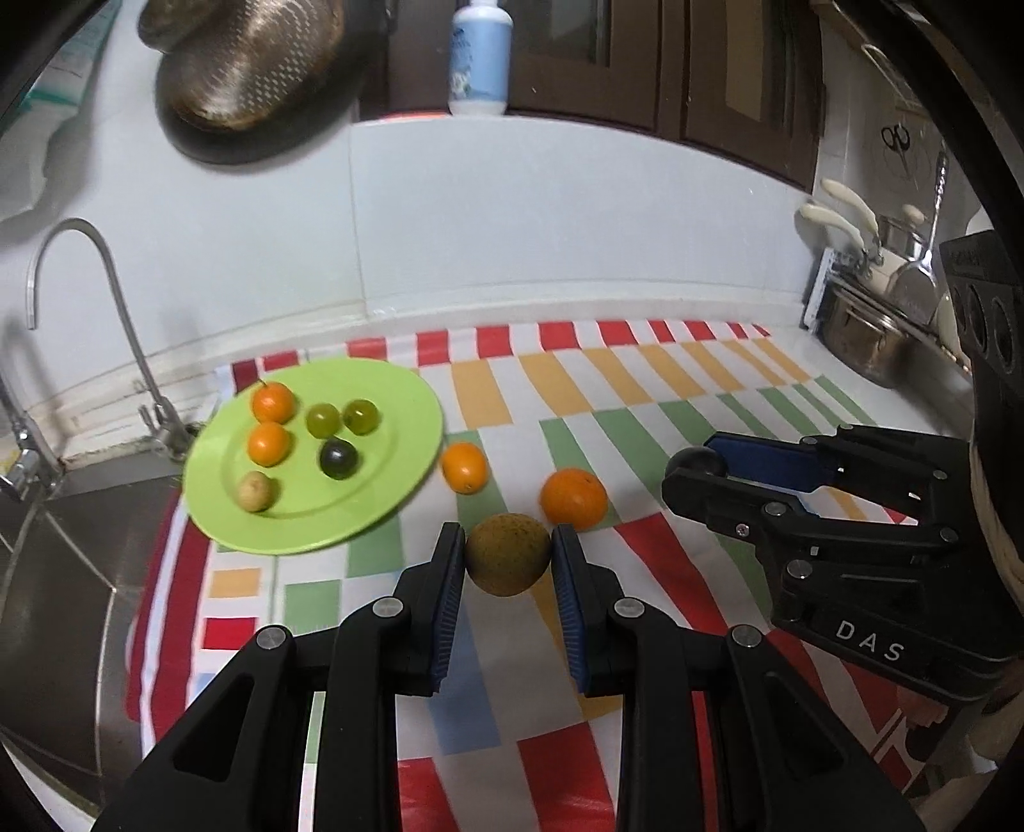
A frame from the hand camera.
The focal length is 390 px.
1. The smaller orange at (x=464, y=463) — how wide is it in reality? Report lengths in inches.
1.2 inches
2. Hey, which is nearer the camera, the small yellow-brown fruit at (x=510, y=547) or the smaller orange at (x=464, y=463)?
The small yellow-brown fruit
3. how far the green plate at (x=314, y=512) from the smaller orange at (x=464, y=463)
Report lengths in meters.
0.105 meters
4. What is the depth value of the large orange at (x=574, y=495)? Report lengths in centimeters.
22.2 centimeters
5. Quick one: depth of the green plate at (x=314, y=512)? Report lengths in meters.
0.232 meters
